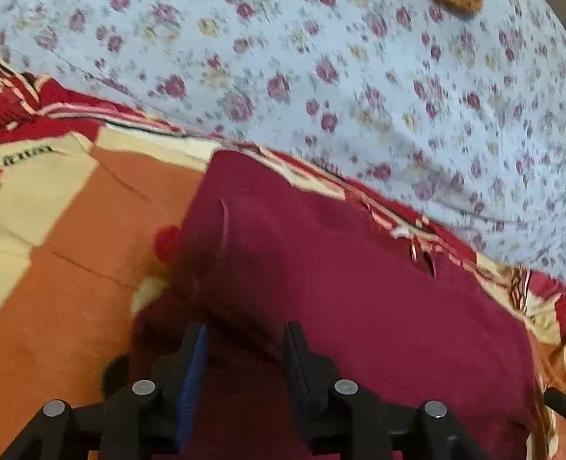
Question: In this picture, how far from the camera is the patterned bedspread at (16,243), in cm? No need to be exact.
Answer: 13 centimetres

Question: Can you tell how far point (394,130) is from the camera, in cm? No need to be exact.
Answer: 33 centimetres

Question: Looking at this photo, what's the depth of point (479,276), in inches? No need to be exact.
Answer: 15 inches

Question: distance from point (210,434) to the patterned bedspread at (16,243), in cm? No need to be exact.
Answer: 16 centimetres

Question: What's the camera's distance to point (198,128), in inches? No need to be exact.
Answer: 12 inches

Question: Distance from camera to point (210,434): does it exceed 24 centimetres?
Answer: no

